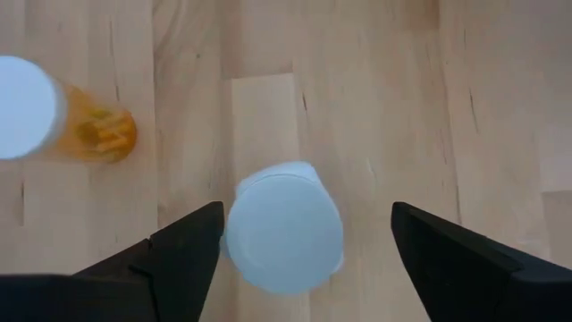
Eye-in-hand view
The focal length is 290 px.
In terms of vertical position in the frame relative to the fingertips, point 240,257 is further down.
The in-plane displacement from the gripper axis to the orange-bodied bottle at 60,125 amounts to 0.109m to the left and 0.026m up.
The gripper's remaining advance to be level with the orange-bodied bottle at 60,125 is 0.028m.
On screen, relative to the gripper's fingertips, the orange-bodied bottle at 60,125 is higher.
